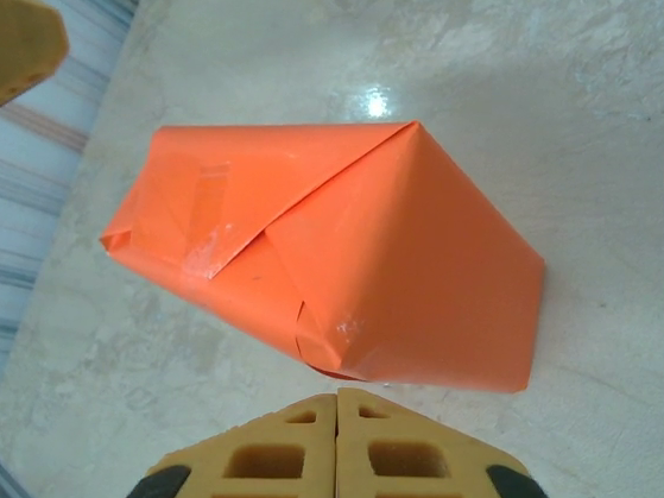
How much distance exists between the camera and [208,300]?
16.3 centimetres

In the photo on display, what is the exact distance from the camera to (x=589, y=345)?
0.728 ft

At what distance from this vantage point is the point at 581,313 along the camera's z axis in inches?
8.98

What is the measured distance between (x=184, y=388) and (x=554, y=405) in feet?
0.954

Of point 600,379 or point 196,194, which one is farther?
point 600,379

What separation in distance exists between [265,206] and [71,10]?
2.478 feet

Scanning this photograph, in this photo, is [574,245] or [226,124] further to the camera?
[226,124]

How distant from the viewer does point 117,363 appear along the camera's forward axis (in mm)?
472

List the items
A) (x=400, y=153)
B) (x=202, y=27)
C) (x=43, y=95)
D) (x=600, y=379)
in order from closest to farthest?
(x=400, y=153)
(x=600, y=379)
(x=202, y=27)
(x=43, y=95)

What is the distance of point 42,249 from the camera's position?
2.288ft

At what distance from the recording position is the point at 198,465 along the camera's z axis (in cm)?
6.5

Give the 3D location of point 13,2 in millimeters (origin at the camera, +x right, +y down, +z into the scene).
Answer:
(-127, -98, 186)

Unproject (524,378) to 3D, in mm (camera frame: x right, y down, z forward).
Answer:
(95, 64, 228)

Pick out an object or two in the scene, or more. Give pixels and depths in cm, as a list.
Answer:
- paper [316, 247]: 13.6 cm

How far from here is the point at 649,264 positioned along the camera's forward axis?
21.7cm

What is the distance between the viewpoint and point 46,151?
69.6cm

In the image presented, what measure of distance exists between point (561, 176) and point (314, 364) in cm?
19.4

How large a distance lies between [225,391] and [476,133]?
0.263 metres
